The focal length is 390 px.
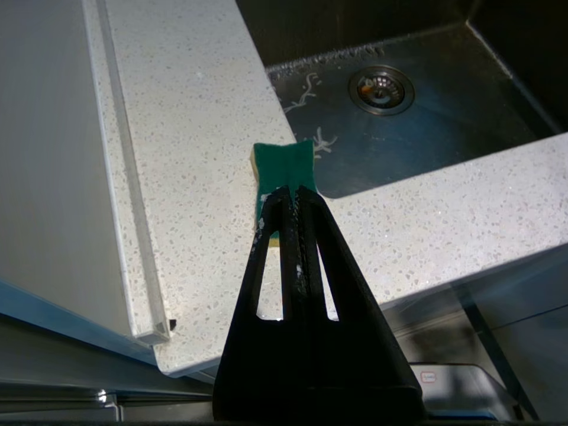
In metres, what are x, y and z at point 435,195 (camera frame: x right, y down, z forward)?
(0.133, -0.015, 0.346)

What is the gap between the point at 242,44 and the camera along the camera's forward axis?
436 millimetres

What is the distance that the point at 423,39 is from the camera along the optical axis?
744mm

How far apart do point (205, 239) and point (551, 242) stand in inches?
11.42

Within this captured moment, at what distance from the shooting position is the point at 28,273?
0.146 metres

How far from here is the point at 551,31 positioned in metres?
0.601

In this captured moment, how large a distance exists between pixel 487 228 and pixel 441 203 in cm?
4.2

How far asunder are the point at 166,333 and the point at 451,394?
0.799 meters

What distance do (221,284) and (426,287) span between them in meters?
0.164

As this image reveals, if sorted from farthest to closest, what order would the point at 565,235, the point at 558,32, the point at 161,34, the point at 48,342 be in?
the point at 558,32, the point at 161,34, the point at 565,235, the point at 48,342

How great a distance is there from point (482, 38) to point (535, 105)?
0.175m

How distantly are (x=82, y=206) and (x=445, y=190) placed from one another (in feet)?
0.959

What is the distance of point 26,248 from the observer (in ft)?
0.491

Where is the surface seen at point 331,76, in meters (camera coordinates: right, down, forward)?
(0.085, -0.248, 0.705)

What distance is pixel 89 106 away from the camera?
0.309 m

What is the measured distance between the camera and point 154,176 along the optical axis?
1.144ft

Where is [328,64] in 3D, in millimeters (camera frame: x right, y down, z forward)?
(81, -276, 721)

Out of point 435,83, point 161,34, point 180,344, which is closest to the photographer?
point 180,344

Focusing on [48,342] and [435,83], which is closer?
[48,342]

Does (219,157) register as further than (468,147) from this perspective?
No

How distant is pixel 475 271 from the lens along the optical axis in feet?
1.044

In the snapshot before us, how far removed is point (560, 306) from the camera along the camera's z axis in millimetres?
802
